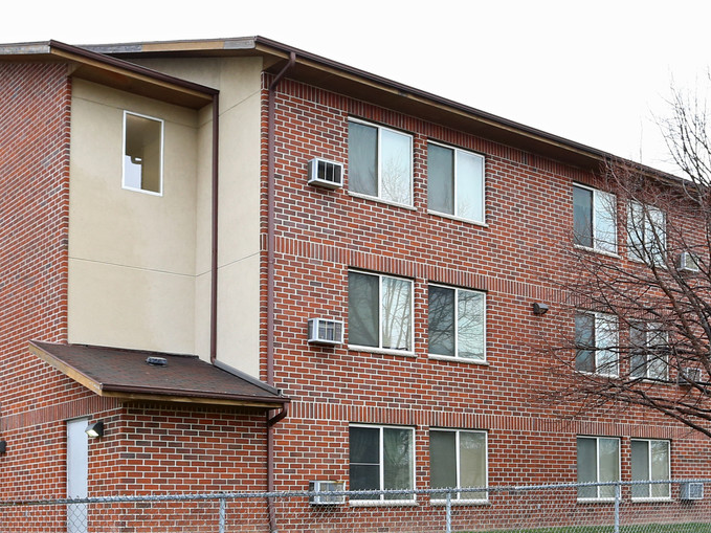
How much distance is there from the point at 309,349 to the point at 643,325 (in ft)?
19.6

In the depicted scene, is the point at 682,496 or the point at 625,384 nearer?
the point at 625,384

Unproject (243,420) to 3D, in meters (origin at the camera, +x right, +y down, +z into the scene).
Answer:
(-1.83, 2.52, 19.37)

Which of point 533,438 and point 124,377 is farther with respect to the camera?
point 533,438

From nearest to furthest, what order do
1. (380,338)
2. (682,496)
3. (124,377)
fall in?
1. (124,377)
2. (380,338)
3. (682,496)

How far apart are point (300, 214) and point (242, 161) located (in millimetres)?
1428

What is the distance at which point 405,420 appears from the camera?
70.4ft

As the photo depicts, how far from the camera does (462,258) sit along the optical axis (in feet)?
75.4

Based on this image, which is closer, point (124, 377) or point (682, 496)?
point (124, 377)

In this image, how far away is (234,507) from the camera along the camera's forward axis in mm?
18838

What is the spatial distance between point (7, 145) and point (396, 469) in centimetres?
966

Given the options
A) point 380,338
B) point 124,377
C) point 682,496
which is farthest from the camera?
point 682,496

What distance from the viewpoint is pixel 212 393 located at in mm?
18300

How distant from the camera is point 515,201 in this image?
2422 cm

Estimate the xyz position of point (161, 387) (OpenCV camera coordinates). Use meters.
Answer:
(-2.90, 1.82, 17.81)

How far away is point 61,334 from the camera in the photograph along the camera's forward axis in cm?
1998

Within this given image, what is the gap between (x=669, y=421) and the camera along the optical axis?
26.4m

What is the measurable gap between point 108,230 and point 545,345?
28.7ft

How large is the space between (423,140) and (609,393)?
6.04 meters

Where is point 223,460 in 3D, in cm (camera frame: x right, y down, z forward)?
(-212, 312, 1906)

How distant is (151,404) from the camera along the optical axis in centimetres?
1842

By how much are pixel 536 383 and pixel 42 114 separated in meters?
10.9

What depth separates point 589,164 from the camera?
25564mm
